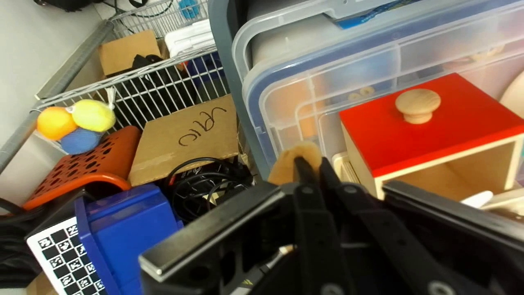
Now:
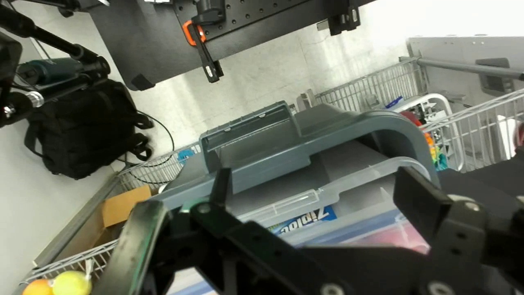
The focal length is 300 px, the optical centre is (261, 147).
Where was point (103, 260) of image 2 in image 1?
[126, 90]
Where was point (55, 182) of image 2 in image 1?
[42, 15]
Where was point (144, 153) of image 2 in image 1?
[139, 0]
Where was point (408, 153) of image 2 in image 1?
out of view
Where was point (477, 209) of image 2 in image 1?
on the gripper
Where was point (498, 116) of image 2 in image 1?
out of view
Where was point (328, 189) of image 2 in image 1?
out of view
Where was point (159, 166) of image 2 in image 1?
[155, 16]
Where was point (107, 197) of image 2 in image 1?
[103, 42]
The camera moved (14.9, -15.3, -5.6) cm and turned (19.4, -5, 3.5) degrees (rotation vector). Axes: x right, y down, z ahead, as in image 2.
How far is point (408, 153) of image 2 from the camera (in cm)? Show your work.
Same point in image 1: out of view, so can't triangulate
Depth by eye ≈ 37.6 cm
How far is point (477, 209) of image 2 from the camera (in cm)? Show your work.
Same point in image 1: it moves with the camera, so can't triangulate
Depth by eye ≈ 11.4 cm
